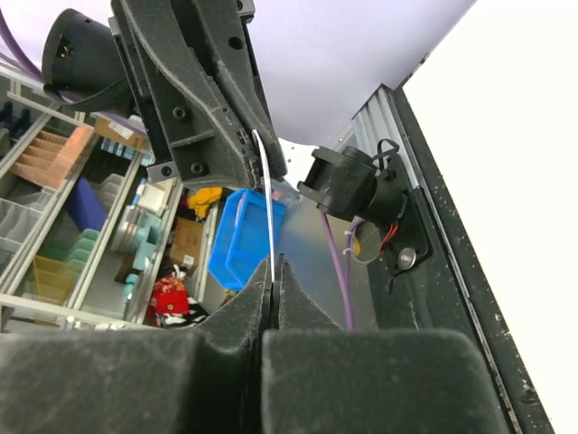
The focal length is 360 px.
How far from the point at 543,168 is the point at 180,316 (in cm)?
201.9

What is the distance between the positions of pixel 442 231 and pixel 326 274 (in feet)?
0.795

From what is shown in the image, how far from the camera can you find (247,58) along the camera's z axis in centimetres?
17.1

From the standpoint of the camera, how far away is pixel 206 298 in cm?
227.1

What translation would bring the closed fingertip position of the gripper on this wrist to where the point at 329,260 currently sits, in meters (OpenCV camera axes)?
(0.074, 0.055, 0.489)

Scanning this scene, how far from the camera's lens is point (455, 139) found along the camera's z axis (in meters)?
0.462

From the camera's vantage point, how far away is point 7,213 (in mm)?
2076

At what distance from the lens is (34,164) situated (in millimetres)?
2274

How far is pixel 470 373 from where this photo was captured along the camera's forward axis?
0.031 metres

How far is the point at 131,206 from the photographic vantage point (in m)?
2.465

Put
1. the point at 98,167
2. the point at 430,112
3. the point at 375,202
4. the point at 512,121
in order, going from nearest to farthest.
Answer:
the point at 512,121
the point at 375,202
the point at 430,112
the point at 98,167

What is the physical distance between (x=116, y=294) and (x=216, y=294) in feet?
2.021

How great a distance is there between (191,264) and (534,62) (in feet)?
7.511

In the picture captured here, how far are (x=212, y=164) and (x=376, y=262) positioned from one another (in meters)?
0.387

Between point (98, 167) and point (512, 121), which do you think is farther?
point (98, 167)

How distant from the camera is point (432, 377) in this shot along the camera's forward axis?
0.031 m

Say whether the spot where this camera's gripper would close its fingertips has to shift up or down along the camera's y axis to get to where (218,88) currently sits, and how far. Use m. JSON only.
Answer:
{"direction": "up", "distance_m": 0.080}

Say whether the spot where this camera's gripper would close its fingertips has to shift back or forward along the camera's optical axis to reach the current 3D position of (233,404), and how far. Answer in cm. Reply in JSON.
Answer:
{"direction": "back", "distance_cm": 9.4}

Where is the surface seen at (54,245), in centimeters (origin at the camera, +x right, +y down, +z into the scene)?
(-147.3, 16.5, 218.2)

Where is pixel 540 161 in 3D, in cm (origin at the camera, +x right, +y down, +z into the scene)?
(24.9, -5.8, 35.1)

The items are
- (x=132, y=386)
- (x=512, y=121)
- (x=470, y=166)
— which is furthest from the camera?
(x=470, y=166)

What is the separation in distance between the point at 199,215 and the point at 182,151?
261.3 centimetres

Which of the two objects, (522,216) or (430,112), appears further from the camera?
(430,112)

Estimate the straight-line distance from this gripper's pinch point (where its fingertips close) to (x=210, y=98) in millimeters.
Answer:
78

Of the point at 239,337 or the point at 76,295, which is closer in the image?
the point at 239,337

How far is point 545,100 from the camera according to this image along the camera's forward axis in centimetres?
36.9

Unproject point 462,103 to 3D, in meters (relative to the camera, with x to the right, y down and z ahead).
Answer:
(0.231, -0.155, 0.474)
